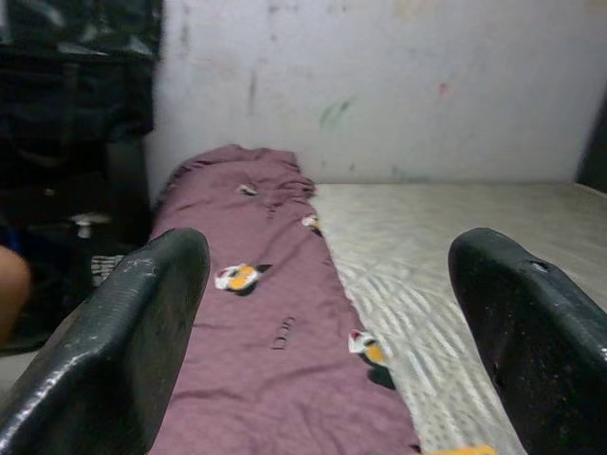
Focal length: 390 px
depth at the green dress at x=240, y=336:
No green dress in this image.
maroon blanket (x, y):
x=276, y=322
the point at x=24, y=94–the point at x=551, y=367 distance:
44.9 in.
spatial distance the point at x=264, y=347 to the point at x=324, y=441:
8.1 in.
